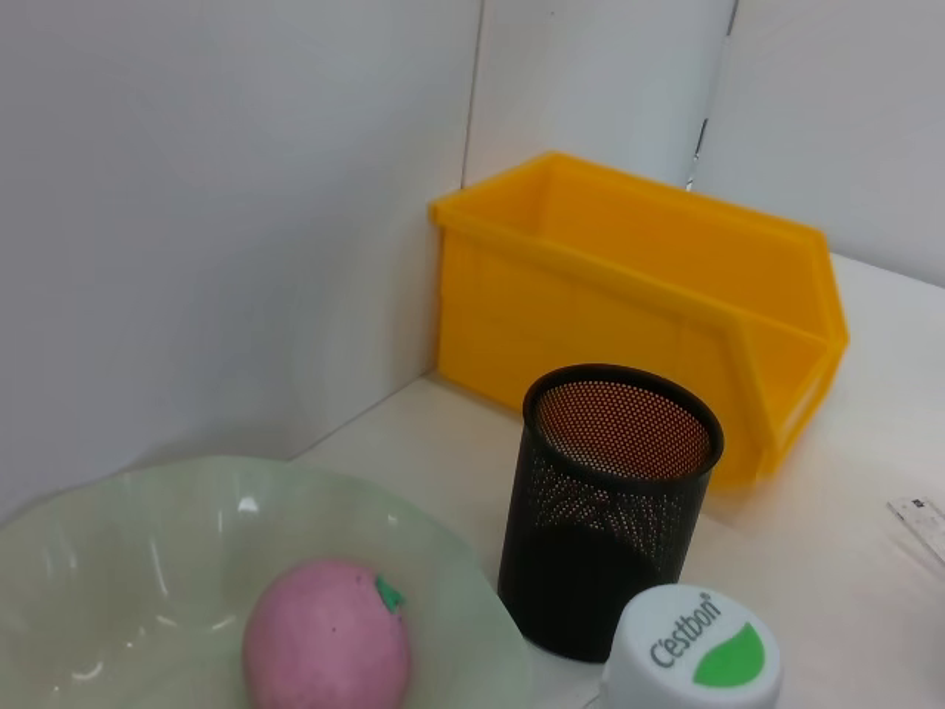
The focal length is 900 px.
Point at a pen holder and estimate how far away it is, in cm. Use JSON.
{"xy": [620, 502], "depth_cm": 34.3}
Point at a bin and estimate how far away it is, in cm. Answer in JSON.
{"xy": [637, 296], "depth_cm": 45.5}
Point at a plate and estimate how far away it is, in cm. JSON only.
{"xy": [120, 545], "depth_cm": 36.8}
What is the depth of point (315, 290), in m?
0.45
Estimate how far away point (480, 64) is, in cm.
50.2
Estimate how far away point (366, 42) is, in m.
0.42
